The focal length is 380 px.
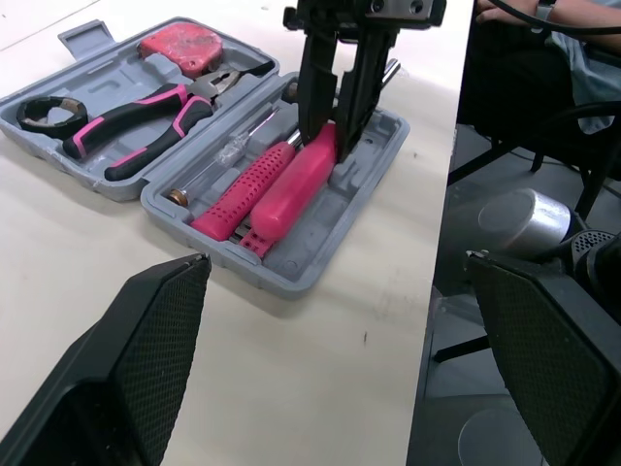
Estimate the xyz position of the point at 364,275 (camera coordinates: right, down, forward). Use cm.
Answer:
(3.3, 2.6, 24.7)

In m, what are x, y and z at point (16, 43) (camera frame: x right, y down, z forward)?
(-0.266, -0.172, 0.340)

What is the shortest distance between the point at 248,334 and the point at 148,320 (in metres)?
0.150

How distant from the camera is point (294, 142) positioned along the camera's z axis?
289mm

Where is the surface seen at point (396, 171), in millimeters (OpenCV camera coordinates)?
(68, -52, 313)

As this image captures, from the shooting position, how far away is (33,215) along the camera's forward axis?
23.4cm

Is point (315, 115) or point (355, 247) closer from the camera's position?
point (315, 115)

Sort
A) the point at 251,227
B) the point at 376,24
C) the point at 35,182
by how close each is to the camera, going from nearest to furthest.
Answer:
the point at 376,24 → the point at 251,227 → the point at 35,182

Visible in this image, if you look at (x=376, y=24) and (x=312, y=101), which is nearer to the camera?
(x=376, y=24)

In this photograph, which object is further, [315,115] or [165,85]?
[165,85]

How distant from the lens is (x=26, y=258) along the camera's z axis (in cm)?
21.7

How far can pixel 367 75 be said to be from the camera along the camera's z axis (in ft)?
0.667

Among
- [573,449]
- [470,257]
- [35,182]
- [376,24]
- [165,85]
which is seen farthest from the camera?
[165,85]

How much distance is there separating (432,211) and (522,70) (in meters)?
0.797

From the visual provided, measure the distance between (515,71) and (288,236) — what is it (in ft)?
2.936

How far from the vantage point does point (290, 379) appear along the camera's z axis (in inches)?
7.91

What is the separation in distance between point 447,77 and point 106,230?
1.264 feet

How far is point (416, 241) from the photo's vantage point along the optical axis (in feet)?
0.893

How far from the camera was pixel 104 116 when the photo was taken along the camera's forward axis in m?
0.259

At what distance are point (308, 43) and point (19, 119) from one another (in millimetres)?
198

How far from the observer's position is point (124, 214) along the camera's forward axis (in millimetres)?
243

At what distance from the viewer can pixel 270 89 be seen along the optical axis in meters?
0.318

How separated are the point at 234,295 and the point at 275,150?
0.363 feet
